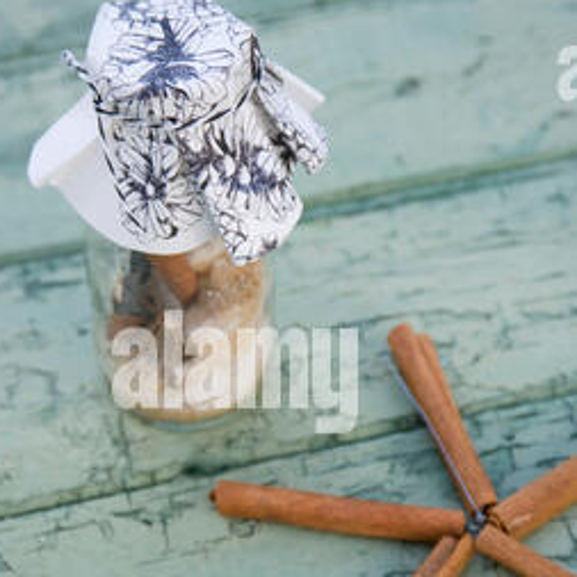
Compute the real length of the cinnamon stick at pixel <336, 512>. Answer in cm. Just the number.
7.9
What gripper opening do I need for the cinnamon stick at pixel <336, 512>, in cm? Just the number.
1.1
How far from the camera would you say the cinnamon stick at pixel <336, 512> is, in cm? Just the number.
51.9
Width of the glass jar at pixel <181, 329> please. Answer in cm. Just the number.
5.7
